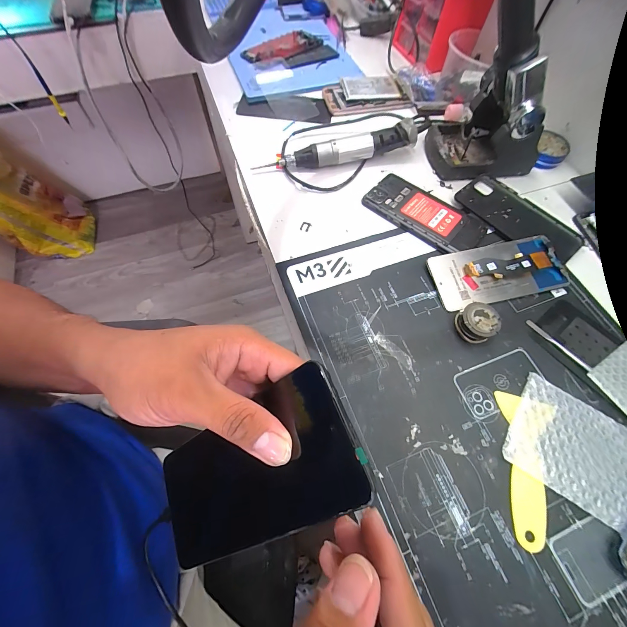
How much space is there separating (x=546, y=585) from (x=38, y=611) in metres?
0.350

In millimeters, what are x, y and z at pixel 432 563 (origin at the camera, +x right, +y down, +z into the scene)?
(95, 200, 233)

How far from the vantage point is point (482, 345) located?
0.316m

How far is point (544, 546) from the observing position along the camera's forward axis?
23.9 cm

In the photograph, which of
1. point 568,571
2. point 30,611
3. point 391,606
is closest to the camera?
point 391,606

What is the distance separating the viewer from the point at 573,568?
9.23 inches

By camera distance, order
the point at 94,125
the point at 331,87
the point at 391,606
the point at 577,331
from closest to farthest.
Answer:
1. the point at 391,606
2. the point at 577,331
3. the point at 331,87
4. the point at 94,125

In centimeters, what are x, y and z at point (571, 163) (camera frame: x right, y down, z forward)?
(38.9, -22.6, 43.8)

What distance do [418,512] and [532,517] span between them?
9.7 centimetres

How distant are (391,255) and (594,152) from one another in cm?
34.8

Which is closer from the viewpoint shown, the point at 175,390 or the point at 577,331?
the point at 175,390

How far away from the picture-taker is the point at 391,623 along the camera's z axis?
0.123m

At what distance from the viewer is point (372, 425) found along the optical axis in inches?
10.89

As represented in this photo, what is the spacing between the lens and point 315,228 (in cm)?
38.3

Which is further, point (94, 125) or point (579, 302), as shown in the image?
point (94, 125)

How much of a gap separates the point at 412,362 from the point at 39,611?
319 mm

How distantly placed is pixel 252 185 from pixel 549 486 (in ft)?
2.009

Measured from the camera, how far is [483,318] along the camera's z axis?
11.91 inches

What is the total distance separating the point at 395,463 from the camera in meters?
0.263

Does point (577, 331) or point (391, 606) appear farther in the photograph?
point (577, 331)

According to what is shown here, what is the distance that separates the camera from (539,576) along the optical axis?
23.2 cm

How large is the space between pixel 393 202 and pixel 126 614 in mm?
498

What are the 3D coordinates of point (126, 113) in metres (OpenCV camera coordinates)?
(-0.483, -0.516, 0.752)
